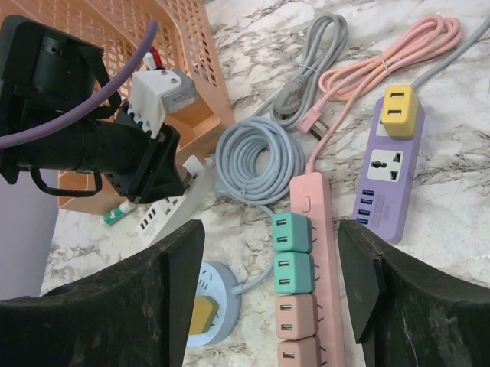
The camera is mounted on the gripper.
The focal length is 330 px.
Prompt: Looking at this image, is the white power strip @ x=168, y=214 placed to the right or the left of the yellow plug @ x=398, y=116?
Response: left

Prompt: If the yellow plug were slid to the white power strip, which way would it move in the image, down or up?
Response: down

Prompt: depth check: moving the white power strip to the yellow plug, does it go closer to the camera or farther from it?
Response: closer

